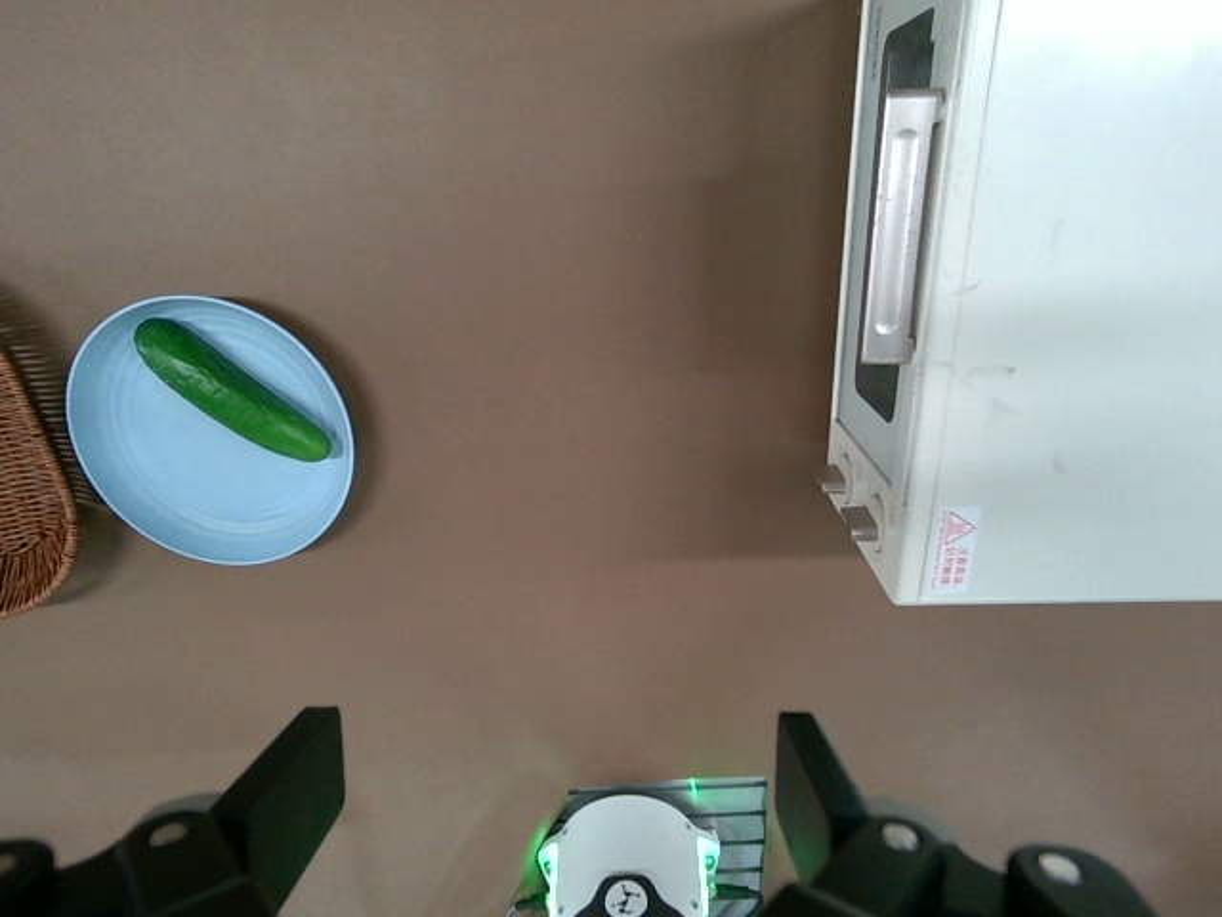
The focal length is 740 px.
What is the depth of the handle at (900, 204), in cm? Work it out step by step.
Physical span ≈ 13.2 cm
Edge pixels: (882, 363), (914, 90)
Apparent span = √((914 − 882)² + (363 − 90)²) = 275 px
Depth = focal length × physical span / apparent span = 740 × 13.2 / 275 = 35.5 cm
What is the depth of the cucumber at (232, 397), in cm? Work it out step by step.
Physical span ≈ 16.2 cm
Edge pixels: (137, 326), (317, 461)
Apparent span = √((317 − 137)² + (461 − 326)²) = 225 px
Depth = focal length × physical span / apparent span = 740 × 16.2 / 225 = 53.3 cm
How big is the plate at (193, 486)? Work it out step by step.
Physical span ≈ 22.6 cm
Edge pixels: (103, 322), (318, 537)
Apparent span = √((318 − 103)² + (537 − 322)²) = 304 px
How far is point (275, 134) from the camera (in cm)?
52.3
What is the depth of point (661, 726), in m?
0.714
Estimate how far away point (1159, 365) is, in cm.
37.3
